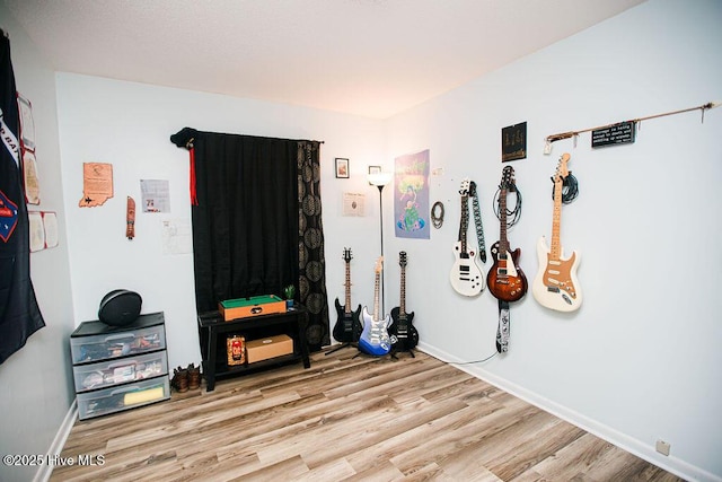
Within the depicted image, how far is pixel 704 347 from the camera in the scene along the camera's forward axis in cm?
163

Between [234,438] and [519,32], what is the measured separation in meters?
2.95

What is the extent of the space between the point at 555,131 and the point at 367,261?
2.13 m

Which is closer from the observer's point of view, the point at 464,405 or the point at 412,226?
the point at 464,405

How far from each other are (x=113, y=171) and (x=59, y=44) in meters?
0.84

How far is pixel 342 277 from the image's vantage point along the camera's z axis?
3.55 metres

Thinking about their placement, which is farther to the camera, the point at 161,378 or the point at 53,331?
the point at 161,378

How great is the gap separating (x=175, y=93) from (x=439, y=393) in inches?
123

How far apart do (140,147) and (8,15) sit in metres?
1.03

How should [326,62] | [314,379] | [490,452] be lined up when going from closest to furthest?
[490,452] < [326,62] < [314,379]

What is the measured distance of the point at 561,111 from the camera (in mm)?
2131

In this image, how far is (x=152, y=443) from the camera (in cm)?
201

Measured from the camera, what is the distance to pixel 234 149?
292 cm

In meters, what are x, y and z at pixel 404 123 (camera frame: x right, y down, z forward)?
(0.44, -1.20, 3.47)

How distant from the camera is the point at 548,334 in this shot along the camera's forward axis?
7.42 feet

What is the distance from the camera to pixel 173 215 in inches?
109

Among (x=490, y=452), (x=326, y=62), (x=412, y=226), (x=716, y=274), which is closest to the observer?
(x=716, y=274)

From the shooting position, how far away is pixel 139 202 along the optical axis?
2650mm

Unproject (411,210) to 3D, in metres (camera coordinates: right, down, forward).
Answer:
(0.51, -0.31, 3.41)

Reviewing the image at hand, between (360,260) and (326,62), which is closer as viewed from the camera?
(326,62)

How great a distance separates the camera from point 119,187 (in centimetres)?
258

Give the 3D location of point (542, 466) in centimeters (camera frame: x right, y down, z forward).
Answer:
(95, 118, 177)

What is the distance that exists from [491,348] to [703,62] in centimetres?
208
